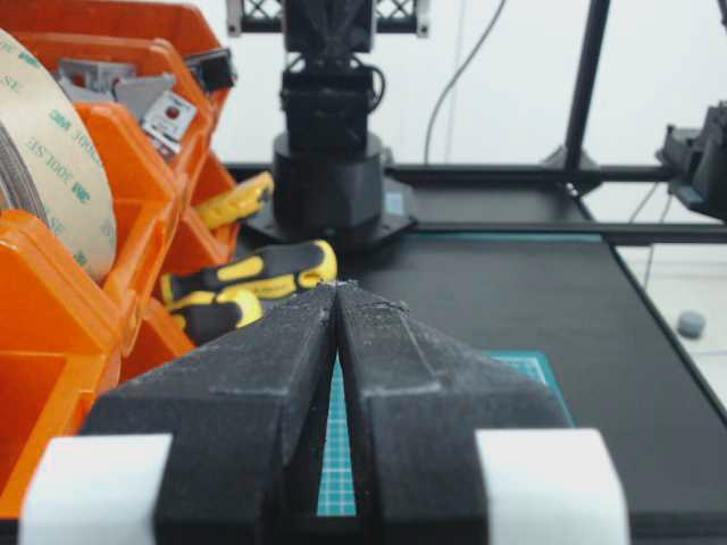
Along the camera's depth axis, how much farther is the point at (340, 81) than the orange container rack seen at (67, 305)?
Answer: About 50.0 cm.
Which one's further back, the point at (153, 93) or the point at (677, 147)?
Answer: Farther: the point at (677, 147)
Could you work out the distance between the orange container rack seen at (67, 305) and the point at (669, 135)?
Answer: Close to 93.2 cm.
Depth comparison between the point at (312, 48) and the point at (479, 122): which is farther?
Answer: The point at (479, 122) lies farther out.
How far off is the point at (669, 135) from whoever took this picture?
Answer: Around 96.3 cm.
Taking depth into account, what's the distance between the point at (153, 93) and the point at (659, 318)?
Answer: It's about 52.2 cm.
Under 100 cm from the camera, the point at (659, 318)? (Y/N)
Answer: Y.
